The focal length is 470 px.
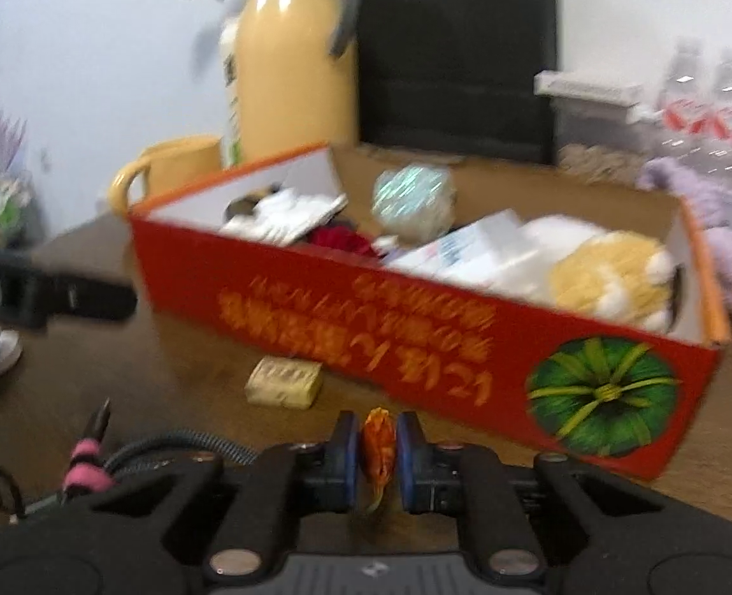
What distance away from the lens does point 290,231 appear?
297 millimetres

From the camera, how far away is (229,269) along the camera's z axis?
0.245m

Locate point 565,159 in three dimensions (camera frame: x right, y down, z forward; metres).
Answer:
(0.221, -0.155, 0.479)

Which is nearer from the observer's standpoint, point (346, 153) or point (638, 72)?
point (346, 153)

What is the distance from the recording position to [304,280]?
21.7 centimetres

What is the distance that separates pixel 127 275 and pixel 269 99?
242mm

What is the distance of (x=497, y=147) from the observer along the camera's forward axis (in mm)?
521

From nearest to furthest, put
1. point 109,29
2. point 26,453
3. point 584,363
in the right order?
point 584,363 < point 26,453 < point 109,29

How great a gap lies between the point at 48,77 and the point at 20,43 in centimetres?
32.5

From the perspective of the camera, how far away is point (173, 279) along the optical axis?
283mm

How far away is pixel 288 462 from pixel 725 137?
596 millimetres

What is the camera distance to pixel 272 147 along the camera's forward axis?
49.8 cm

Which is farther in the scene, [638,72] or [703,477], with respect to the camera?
[638,72]

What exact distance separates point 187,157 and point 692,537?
1.661 feet

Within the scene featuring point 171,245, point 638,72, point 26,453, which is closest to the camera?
point 26,453

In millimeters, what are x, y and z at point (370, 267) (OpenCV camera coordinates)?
(2, -12, 194)

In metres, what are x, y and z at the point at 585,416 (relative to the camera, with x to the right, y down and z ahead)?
(0.087, 0.047, 0.170)

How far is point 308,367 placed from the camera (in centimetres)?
23.3

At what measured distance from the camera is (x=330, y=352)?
23.2cm

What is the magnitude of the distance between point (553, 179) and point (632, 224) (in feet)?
0.243

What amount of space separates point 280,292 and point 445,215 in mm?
197

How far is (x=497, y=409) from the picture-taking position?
19.3cm

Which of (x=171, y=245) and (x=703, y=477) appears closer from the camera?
(x=703, y=477)
